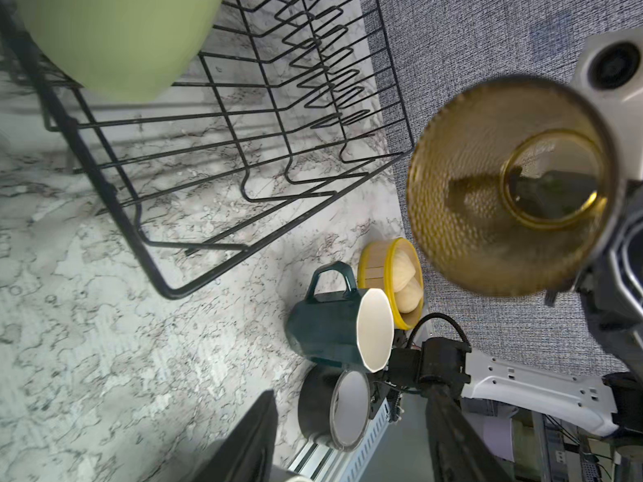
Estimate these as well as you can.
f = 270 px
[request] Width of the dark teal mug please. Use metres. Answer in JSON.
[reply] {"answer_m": 0.114}
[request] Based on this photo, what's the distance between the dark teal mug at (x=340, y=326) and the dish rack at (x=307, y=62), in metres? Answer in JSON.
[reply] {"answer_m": 0.388}
